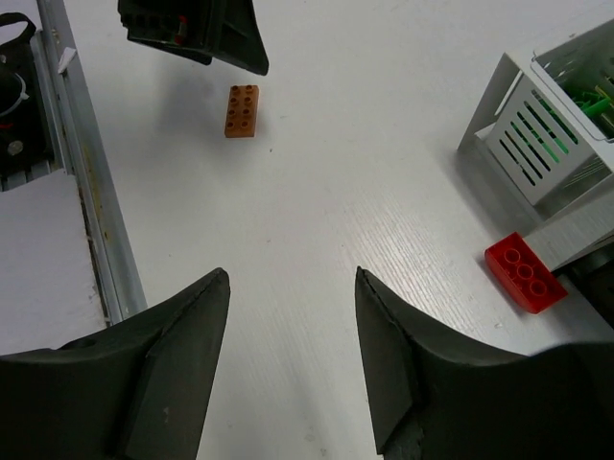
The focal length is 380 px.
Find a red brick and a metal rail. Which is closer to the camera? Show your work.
Red brick: pixel (524, 272), depth ≈ 31.4 cm
Metal rail: pixel (82, 172), depth ≈ 43.2 cm
Comparison: 31.4 < 43.2
Answer: red brick
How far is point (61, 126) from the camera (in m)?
0.459
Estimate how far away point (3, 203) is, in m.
0.426
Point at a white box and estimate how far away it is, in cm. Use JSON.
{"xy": [547, 144], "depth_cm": 27.5}
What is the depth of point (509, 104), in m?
0.289
